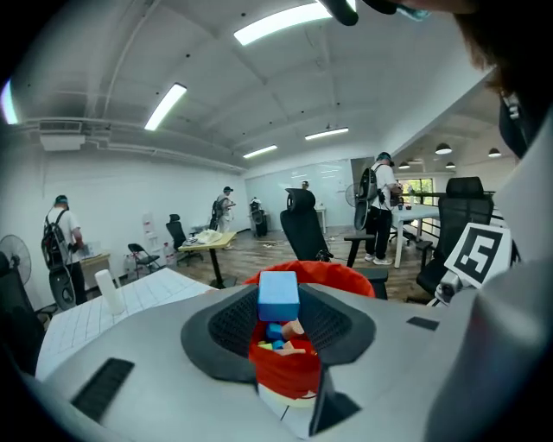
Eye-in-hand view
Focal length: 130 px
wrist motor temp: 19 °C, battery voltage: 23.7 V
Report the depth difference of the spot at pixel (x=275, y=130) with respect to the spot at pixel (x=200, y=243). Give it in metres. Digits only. 2.54
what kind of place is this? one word Office
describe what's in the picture A wide-angle view from a gripper holding a block above a red container with more blocks in it, in a white-walled room with desks, office chairs and several people standing around.
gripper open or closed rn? Closed on a block
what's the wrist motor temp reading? The wrist motor temperature is 19 °C.
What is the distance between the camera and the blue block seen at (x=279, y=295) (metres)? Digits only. 0.09
